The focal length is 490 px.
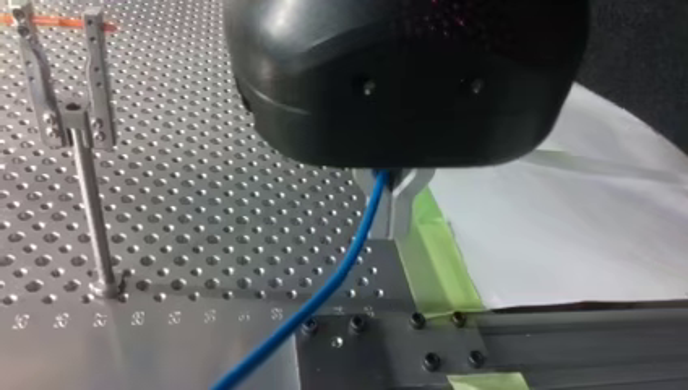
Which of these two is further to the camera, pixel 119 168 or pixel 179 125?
pixel 179 125

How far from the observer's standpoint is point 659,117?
641 millimetres

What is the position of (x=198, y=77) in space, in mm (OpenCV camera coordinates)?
(-155, -137, 508)

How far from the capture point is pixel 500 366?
1.059 ft

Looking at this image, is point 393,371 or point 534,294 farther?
point 534,294

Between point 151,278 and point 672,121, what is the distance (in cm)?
63.8

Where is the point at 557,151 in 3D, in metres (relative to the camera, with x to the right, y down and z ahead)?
(0.228, -0.064, 0.543)

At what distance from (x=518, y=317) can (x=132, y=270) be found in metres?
0.26

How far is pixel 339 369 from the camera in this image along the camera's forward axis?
283 millimetres

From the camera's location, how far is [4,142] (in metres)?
0.38

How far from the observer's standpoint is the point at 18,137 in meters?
0.39

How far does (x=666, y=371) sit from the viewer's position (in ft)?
1.13

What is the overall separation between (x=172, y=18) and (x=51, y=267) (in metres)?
0.41

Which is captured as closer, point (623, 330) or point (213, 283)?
point (213, 283)

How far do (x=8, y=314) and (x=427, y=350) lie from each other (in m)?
0.24

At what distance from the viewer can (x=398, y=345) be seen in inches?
12.11

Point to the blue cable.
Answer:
(349,260)

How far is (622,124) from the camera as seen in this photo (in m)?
0.66
